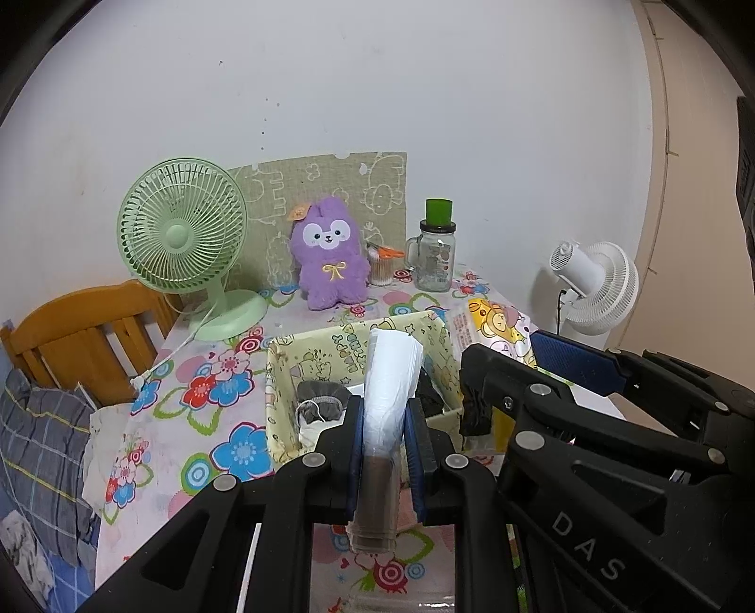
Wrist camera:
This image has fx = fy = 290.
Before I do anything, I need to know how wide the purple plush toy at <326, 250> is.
roughly 12.1 cm
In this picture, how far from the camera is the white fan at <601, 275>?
roughly 61.8 cm
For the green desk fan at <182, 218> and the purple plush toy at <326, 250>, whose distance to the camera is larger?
the purple plush toy
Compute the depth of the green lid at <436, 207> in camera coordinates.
roughly 50.3 cm
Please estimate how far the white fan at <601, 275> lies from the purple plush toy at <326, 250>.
roughly 71.6 cm
